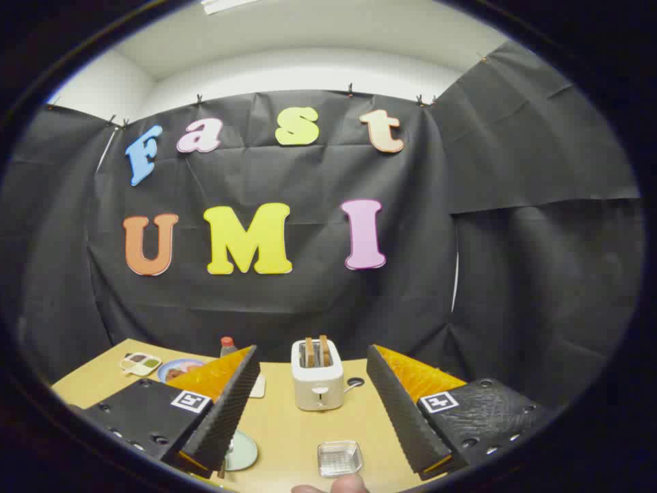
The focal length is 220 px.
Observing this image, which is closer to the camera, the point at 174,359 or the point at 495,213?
the point at 174,359

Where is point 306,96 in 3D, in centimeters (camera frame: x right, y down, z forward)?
(-9.8, -86.4, 85.3)

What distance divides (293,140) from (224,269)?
0.675m

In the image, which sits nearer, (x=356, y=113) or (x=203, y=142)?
(x=203, y=142)

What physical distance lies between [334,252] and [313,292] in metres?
0.189

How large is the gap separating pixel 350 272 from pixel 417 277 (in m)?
0.287

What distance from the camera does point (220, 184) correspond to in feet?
2.577

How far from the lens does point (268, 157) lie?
821 millimetres

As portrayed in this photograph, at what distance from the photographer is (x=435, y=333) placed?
81.8 cm

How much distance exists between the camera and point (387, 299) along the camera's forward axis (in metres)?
0.847

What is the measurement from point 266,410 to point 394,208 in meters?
0.915

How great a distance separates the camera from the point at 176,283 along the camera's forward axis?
73.7cm

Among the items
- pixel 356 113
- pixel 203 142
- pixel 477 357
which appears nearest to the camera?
pixel 477 357

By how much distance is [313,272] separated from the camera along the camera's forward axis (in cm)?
82.2

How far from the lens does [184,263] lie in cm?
75.0

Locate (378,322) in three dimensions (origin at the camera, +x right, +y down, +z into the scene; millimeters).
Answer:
(206, 352, 837)

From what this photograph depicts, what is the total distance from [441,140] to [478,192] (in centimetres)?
41.3

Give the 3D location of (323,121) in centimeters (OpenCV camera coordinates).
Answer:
(-1.6, -66.3, 86.4)

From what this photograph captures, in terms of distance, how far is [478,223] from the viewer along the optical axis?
725 mm

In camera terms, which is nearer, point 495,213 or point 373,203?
point 495,213

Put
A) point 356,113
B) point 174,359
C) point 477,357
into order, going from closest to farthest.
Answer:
point 174,359
point 477,357
point 356,113

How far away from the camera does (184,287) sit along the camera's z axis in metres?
0.742

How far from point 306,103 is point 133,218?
1.034m
